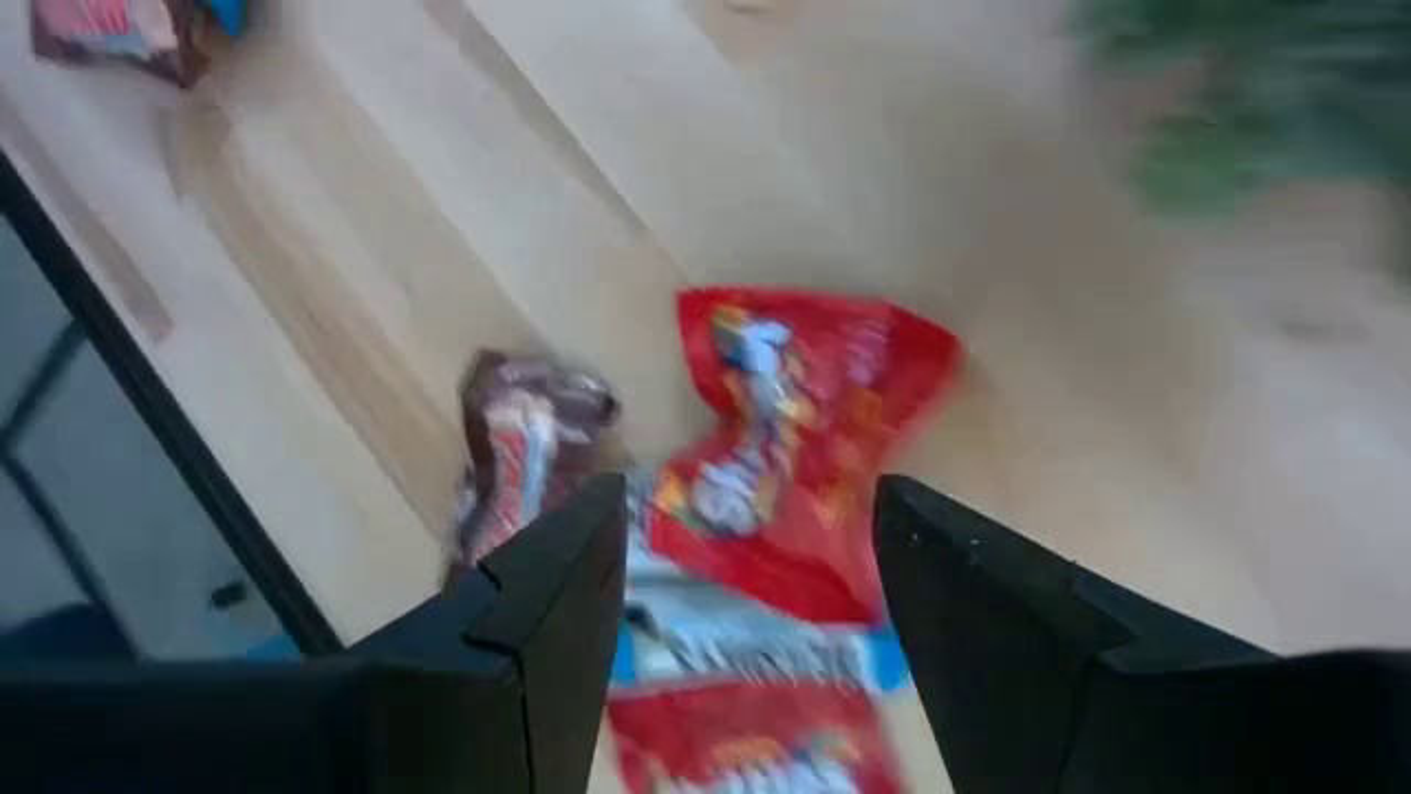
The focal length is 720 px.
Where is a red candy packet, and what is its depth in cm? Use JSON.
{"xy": [821, 367], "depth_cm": 17.0}
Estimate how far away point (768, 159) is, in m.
0.182
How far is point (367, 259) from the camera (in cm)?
23.0
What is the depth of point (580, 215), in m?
0.202
